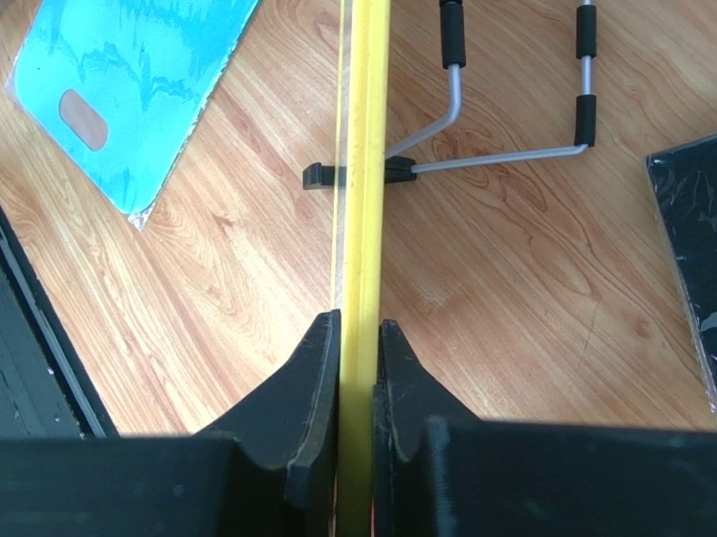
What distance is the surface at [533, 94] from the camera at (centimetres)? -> 33.4cm
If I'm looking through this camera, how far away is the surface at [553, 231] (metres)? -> 0.328m
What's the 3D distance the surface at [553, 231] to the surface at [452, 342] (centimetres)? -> 8.8cm
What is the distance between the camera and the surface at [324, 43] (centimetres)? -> 40.6cm
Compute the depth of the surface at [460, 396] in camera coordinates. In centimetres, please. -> 35.2cm
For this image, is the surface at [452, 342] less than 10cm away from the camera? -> no
